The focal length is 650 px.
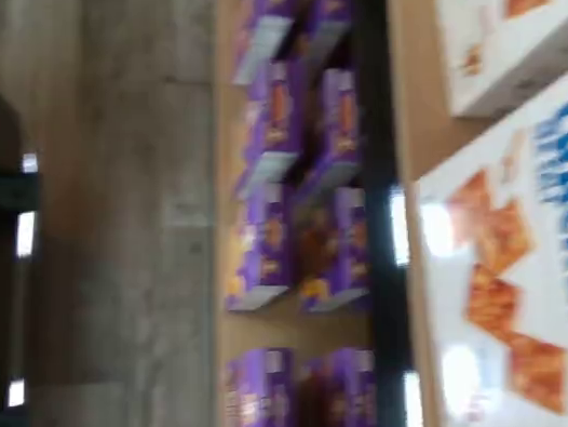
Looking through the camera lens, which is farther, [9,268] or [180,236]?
[180,236]

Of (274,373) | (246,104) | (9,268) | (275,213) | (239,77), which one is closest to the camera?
(9,268)

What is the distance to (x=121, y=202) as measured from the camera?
3.517ft

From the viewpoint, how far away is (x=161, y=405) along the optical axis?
987 mm

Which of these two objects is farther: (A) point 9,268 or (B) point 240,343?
(B) point 240,343

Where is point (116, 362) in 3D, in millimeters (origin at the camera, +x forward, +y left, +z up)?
(989, 258, -228)

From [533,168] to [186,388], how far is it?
83.0 cm

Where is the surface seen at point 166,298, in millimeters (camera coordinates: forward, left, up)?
(1041, 189, -137)

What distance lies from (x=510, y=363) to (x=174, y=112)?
94.8 cm

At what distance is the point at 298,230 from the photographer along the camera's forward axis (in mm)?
1053

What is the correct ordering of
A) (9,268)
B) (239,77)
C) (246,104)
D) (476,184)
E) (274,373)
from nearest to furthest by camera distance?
(476,184)
(9,268)
(274,373)
(246,104)
(239,77)

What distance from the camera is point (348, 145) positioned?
0.899 m

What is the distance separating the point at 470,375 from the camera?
1.007 feet

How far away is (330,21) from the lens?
95.8 cm

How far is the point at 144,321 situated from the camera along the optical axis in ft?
3.347

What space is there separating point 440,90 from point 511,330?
17.0cm

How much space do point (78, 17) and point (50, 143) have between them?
244 millimetres

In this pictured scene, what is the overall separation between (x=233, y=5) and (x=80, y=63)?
28.3 cm

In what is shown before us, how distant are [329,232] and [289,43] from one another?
0.367 metres

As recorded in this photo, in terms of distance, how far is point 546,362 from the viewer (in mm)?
255

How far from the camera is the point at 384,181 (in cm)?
40.7

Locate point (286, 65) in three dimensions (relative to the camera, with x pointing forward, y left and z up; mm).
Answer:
(907, -4, 204)

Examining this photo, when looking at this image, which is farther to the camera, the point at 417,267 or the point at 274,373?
the point at 274,373
